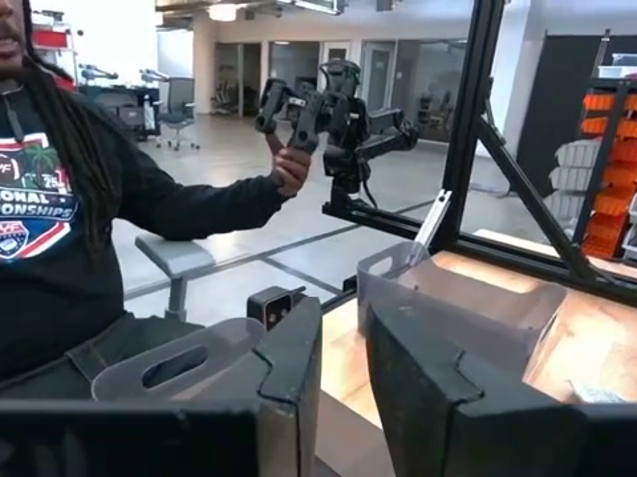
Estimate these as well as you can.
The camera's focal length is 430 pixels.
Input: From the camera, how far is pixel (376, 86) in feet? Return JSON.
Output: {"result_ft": 16.4}
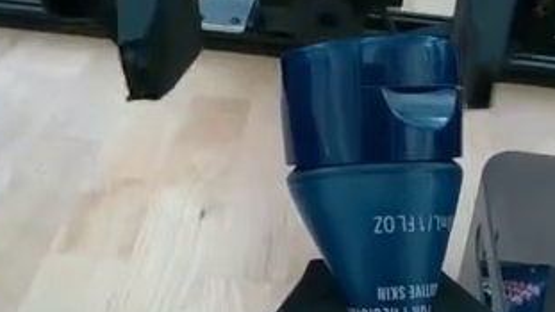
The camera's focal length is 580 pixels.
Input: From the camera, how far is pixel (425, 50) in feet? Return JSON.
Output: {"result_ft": 0.3}
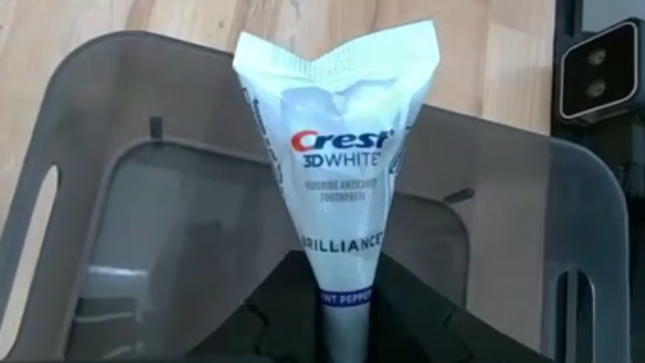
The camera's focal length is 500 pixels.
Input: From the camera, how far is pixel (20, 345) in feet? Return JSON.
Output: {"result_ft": 0.5}
